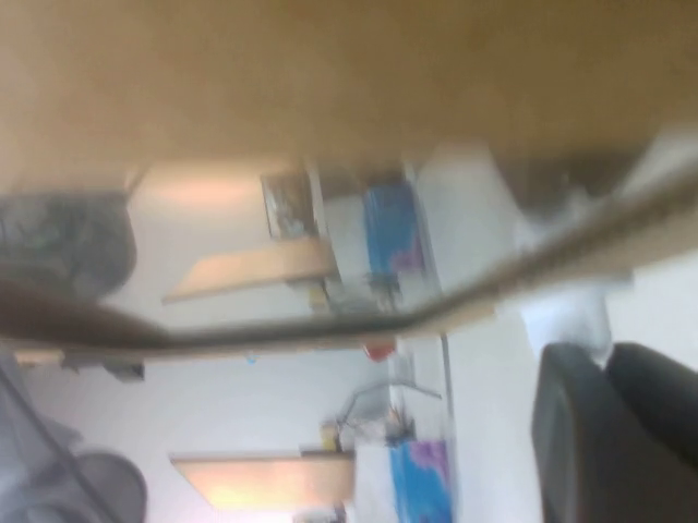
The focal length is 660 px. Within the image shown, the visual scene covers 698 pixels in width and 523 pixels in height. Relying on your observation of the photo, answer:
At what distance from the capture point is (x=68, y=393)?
3064mm

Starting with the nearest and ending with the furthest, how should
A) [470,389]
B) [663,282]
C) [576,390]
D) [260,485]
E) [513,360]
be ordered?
[576,390] < [663,282] < [513,360] < [470,389] < [260,485]

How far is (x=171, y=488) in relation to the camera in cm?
305.3

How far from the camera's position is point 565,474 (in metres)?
0.100

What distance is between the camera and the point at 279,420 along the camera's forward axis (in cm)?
307.2

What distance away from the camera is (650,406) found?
96 millimetres

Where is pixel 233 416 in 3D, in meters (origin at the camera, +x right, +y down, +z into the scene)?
(-0.493, 0.689, 3.068)

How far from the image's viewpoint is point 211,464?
1043 millimetres

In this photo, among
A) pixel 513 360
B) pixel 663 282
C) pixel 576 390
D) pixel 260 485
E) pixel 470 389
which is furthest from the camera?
pixel 260 485

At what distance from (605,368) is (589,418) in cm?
2.3

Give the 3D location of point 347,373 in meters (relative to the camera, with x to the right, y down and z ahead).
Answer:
(0.033, 0.487, 3.065)

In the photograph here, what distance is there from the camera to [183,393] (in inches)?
120.63

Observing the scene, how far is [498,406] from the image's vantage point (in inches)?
26.67

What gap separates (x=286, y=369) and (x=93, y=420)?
91.4 centimetres

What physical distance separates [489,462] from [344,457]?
0.354 meters

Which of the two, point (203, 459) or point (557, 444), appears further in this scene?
point (203, 459)

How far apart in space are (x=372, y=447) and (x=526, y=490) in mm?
385

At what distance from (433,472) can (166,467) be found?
2.421 m

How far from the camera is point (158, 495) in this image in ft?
10.031

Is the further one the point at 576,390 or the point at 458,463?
the point at 458,463

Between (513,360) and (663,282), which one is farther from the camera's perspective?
(513,360)

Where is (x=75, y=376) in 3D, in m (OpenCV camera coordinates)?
(-1.220, 0.498, 3.065)

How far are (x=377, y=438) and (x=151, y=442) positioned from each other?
2294mm
